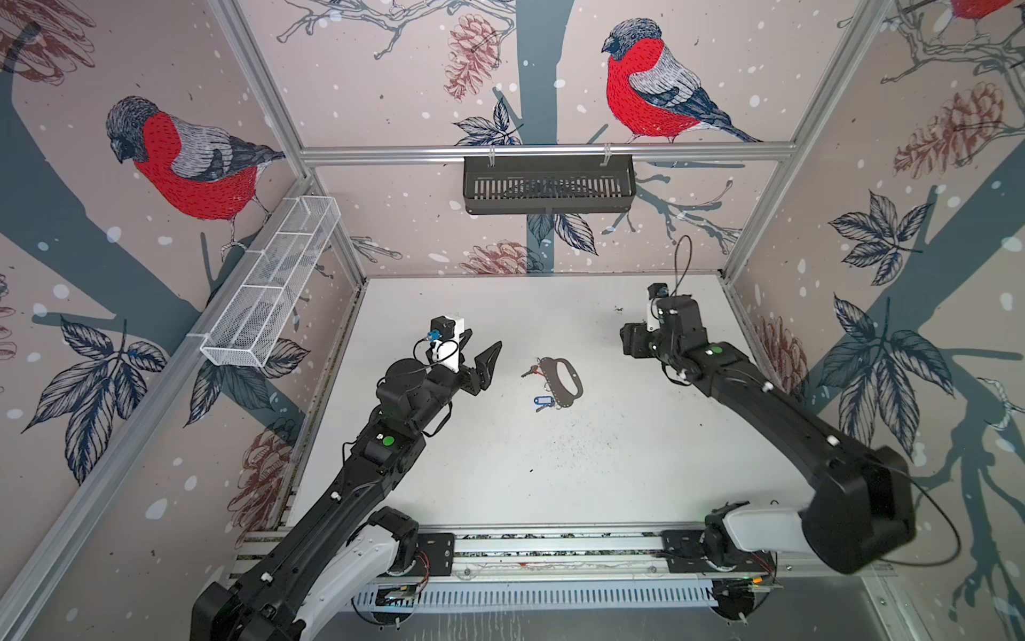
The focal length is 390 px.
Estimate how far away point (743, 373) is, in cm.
55.4
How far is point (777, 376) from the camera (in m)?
1.050
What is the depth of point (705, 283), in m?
1.232
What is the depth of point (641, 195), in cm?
108.7
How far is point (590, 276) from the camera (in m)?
1.282
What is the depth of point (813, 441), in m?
0.456
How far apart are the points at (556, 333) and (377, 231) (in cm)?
62.1
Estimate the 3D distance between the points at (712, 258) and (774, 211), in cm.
21.5
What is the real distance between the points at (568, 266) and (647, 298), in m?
0.520
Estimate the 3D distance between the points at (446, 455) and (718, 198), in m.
0.986
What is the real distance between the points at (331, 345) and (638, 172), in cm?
100.0
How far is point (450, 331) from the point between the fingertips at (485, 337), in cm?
12.9
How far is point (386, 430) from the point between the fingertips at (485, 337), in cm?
23.8
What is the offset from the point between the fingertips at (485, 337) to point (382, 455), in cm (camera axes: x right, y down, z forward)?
-12.5, 15.0, -18.8
